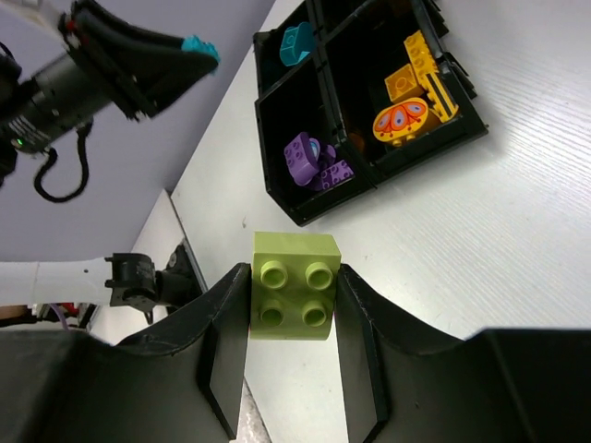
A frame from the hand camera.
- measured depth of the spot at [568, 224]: 285mm
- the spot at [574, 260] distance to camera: 277mm
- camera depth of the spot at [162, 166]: 836mm
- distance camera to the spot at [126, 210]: 863mm
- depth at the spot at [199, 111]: 795mm
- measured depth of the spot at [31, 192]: 739mm
